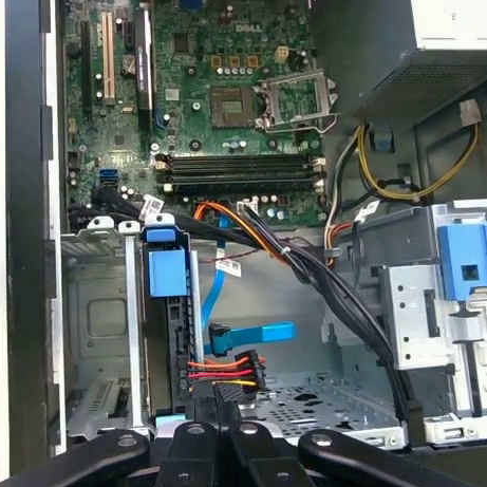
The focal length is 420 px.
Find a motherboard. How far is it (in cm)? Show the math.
Position in the image: (198, 98)
Opposite edges: (67, 104), (332, 104)
Size in the image = 332 - 67 = 265 px
Physical size: about 24.8 cm
Distance from the camera = focal length * physical size / size in the image = 420 * 24.8 / 265 = 39.3 cm
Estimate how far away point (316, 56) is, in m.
0.424
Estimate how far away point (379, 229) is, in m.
0.317
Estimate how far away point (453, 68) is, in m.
0.302
